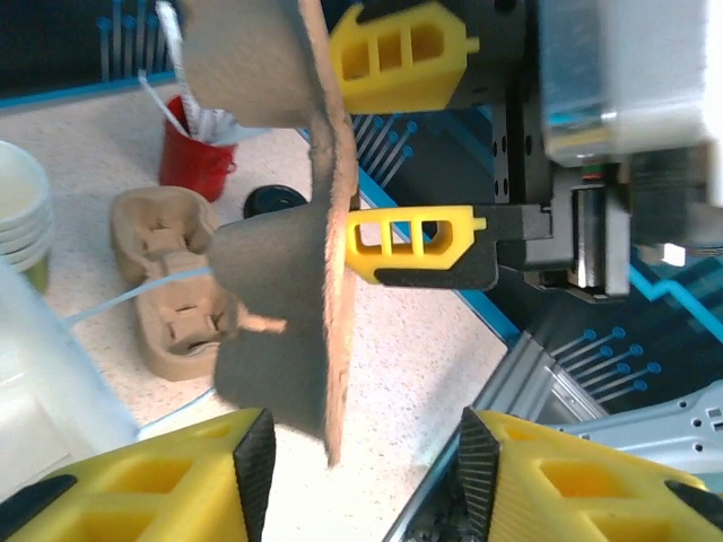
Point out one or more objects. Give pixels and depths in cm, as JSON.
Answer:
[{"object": "red cup", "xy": [193, 162], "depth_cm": 55.4}]

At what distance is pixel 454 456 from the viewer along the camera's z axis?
0.567 meters

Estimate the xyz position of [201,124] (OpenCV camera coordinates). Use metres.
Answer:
(-0.210, -0.191, 0.575)

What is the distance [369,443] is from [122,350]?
0.306 m

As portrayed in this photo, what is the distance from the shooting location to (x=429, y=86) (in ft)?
0.455

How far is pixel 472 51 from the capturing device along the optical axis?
12.4cm

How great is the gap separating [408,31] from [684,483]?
4.89 inches

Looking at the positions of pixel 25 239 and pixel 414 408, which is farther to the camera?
pixel 414 408

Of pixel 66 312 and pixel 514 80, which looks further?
pixel 66 312

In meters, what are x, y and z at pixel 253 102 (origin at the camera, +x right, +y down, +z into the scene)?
(-0.031, -0.048, 0.126)

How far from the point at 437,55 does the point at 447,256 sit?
61 mm

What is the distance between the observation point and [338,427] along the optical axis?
12.4cm

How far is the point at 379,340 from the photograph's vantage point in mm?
631

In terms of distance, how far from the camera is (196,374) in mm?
435

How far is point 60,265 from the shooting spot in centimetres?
49.4

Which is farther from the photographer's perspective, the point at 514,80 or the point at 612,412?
the point at 612,412

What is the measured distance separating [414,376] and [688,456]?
1.112ft

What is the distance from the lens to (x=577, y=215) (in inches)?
5.00
